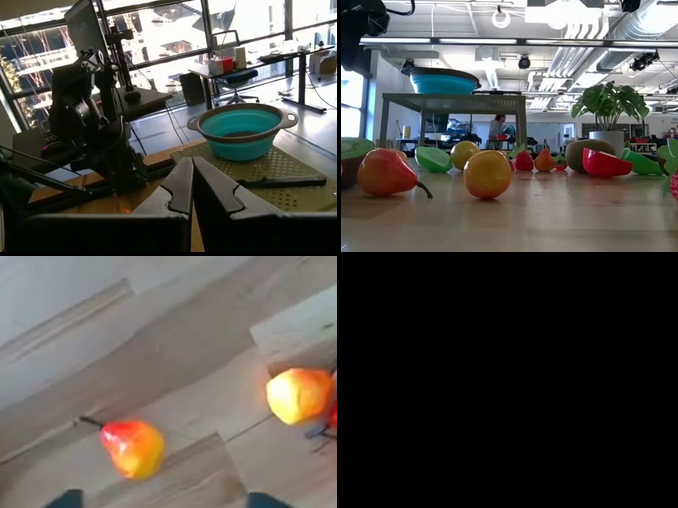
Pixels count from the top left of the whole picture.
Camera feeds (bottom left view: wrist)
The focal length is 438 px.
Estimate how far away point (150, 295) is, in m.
0.239
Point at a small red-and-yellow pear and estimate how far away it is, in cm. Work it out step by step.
Position in the image: (132, 448)
Edges: (119, 472), (123, 421)
Size in the image = √((123 - 119)² + (472 - 421)²) = 51 px
Actual size ≈ 2.8 cm
Distance from the camera = focal length × actual size / size in the image = 438 × 2.8 / 51 = 24.0 cm
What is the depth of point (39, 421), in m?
0.252
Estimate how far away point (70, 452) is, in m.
0.256
